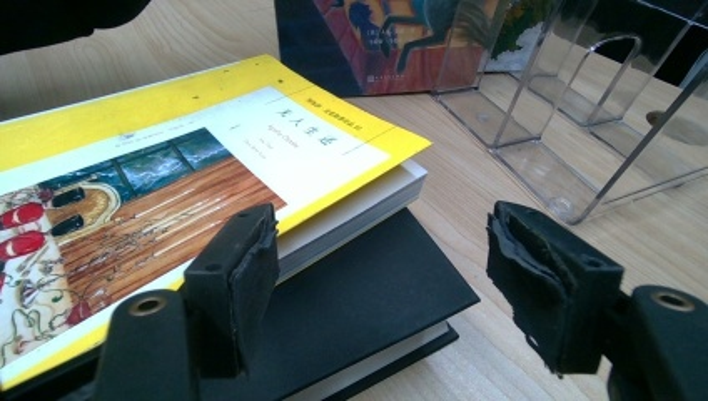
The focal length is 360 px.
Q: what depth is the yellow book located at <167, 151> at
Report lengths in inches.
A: About 6.4 in.
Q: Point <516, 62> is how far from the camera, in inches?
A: About 13.6 in.
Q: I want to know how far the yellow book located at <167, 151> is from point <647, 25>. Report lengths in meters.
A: About 0.306 m.
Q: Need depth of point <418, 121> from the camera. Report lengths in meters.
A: About 0.292 m.
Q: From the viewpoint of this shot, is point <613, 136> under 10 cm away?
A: No.
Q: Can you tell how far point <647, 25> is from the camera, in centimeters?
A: About 24.1 cm.
